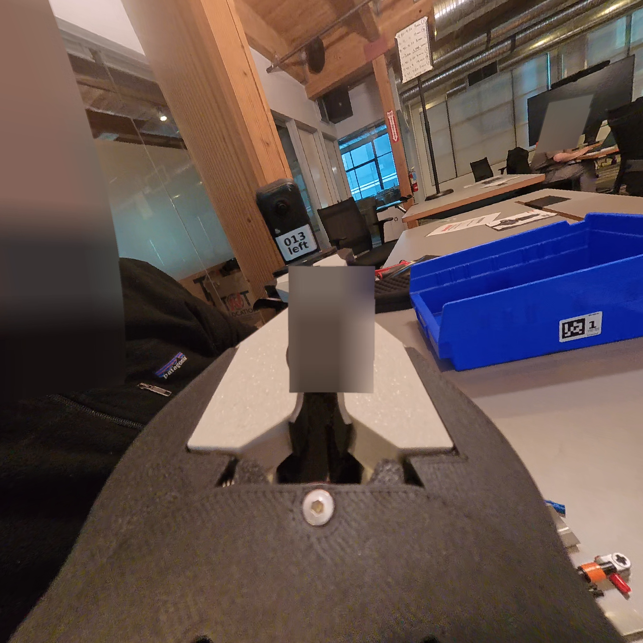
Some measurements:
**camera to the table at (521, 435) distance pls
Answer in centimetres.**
I'd say 24.6 cm.

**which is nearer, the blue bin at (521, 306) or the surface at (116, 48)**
That's the blue bin at (521, 306).

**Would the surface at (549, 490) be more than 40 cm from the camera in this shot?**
No

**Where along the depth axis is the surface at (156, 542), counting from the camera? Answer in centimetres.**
It's about 4.5 cm away.

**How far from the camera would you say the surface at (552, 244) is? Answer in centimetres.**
Roughly 44.4 cm from the viewpoint.

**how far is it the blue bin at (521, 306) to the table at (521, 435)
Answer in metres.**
Approximately 0.135 m.

